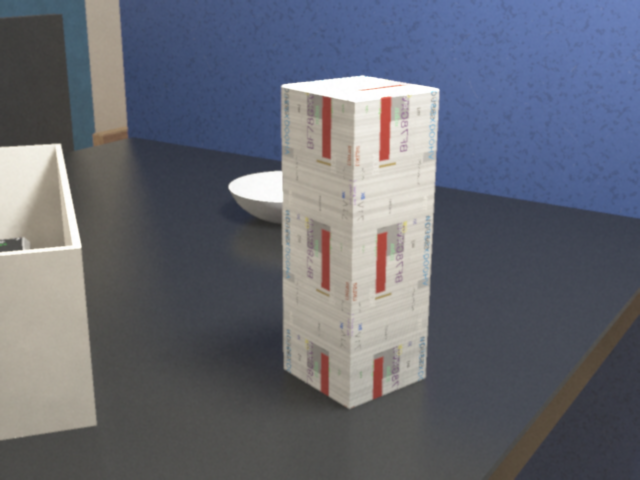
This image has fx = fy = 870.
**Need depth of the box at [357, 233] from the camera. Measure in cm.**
53.6 cm

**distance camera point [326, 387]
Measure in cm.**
58.8 cm

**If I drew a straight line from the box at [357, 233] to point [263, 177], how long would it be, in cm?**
50.5 cm

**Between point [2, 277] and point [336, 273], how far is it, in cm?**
20.2 cm

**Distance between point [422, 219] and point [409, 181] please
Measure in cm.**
3.1 cm

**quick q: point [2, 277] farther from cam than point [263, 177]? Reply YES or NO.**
NO

